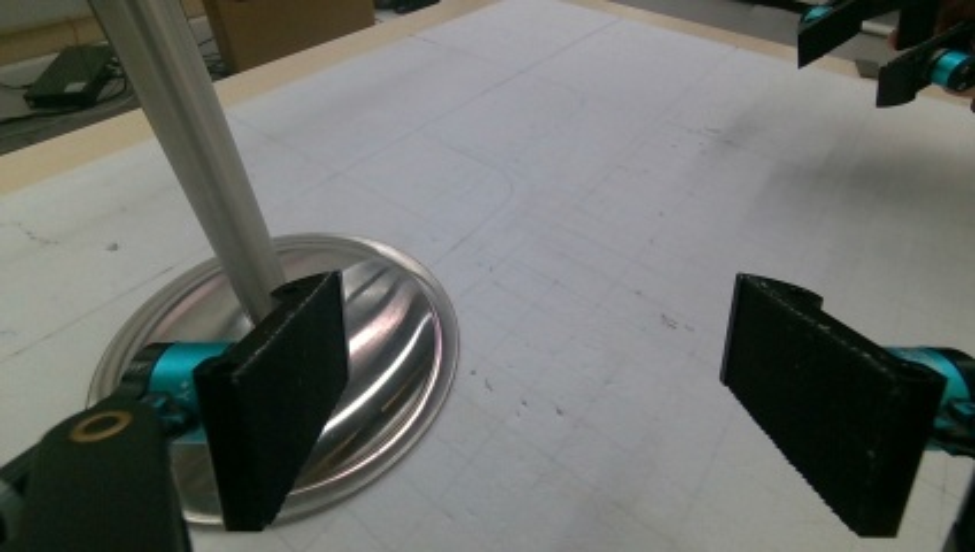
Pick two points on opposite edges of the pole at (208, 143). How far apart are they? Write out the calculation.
Actual span ~ 1.9 cm
Endpoints: (171, 163), (230, 133)
Apparent span = sqrt((230 - 171)**2 + (163 - 133)**2) = 66 px
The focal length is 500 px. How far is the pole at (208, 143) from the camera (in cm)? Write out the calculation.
Depth = focal length * actual span / apparent span = 500 * 1.9 / 66 = 14.4 cm
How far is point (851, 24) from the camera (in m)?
0.29
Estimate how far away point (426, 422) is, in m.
0.19
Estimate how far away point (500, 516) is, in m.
0.17
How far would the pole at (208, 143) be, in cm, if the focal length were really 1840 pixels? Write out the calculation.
Depth = focal length * actual span / apparent span = 1840 * 1.9 / 66 = 53.0 cm
